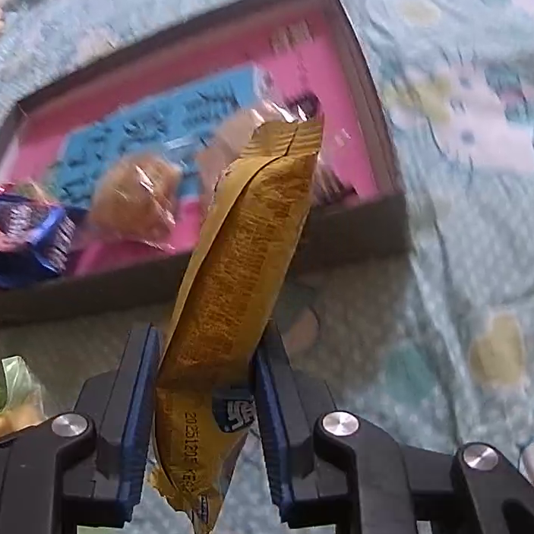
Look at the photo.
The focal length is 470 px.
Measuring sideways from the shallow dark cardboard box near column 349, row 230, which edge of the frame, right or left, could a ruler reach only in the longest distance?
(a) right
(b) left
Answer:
b
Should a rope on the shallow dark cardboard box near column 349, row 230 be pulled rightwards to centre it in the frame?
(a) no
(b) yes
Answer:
a
